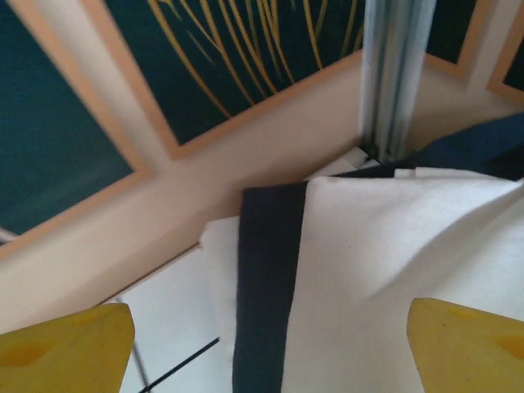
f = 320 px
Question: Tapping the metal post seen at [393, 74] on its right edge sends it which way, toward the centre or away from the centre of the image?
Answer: toward the centre

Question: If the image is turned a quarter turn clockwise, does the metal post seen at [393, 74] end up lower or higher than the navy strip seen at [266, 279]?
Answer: lower

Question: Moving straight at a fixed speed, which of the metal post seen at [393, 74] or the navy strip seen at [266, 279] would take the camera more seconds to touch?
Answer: the metal post

